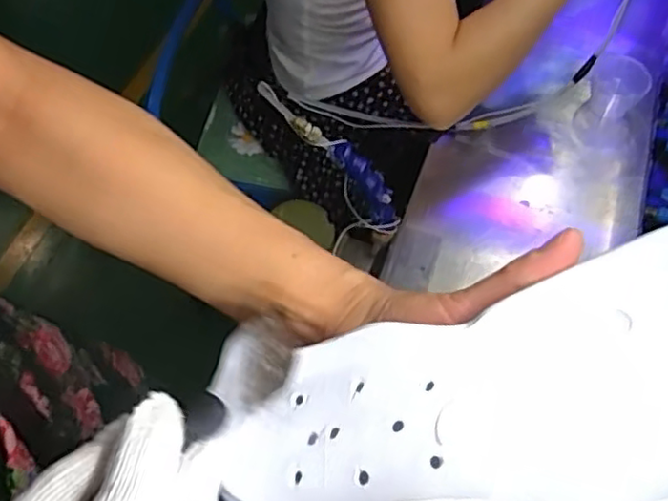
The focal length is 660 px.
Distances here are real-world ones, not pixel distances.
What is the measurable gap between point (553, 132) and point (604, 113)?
2.49 inches

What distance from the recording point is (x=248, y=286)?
0.326 meters

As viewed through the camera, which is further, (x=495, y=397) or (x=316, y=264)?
(x=316, y=264)

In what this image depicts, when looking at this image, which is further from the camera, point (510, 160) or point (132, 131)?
point (510, 160)

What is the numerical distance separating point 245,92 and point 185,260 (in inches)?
27.60

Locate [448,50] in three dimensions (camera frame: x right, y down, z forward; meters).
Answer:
(0.102, -0.181, 0.586)

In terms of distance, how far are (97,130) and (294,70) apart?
0.573m

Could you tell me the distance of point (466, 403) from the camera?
265 millimetres

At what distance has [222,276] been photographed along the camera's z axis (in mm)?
327

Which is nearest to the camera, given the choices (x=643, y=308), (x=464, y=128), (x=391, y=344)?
(x=643, y=308)

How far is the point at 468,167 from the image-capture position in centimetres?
75.9

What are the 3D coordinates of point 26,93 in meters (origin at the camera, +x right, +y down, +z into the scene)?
(-0.150, -0.076, 0.317)

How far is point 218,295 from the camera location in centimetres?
33.3

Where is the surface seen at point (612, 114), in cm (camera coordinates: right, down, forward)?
(32.0, -15.8, 75.3)

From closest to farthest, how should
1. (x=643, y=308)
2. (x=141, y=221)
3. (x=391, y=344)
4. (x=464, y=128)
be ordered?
(x=643, y=308)
(x=391, y=344)
(x=141, y=221)
(x=464, y=128)

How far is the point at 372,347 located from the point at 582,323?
8.6cm

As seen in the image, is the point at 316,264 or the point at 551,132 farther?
the point at 551,132

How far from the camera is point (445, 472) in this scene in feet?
0.843

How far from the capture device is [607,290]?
25.9cm

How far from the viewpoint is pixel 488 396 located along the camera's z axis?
0.864ft

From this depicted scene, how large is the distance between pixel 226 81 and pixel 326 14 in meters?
0.301

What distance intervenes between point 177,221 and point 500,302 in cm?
15.9

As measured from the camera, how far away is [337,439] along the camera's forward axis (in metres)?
0.282
